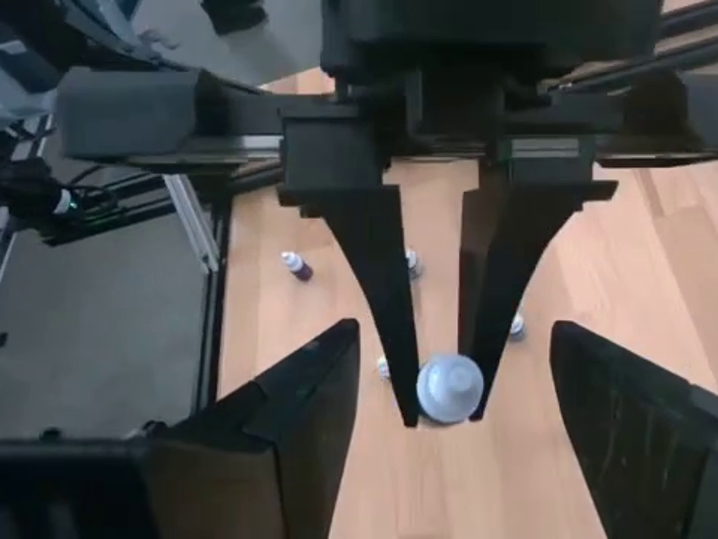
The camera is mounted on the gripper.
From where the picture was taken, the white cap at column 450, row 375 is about 5 inches away.
